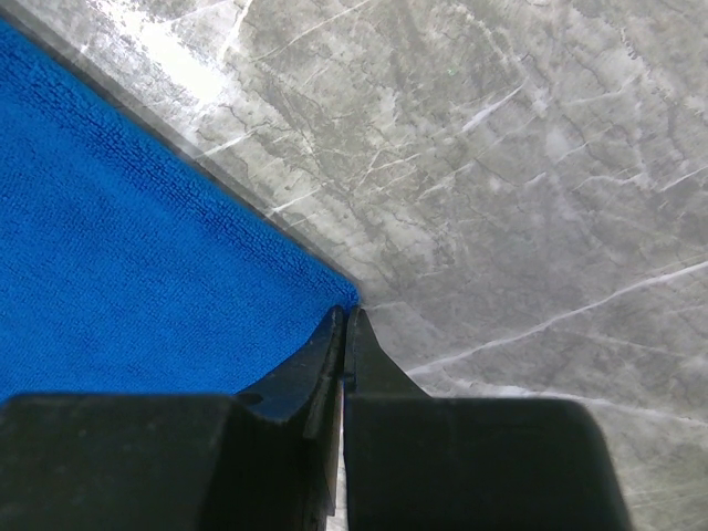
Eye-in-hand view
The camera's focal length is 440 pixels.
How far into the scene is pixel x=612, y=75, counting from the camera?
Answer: 10.8 centimetres
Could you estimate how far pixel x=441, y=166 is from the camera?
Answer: 12.3 centimetres
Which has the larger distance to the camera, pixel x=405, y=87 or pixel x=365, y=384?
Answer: Pixel x=405, y=87
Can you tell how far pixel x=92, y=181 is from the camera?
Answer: 12.8 centimetres
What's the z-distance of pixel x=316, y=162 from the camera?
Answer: 12.4 centimetres
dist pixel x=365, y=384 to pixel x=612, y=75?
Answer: 9.7 centimetres
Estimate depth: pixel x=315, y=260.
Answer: 14.0 centimetres
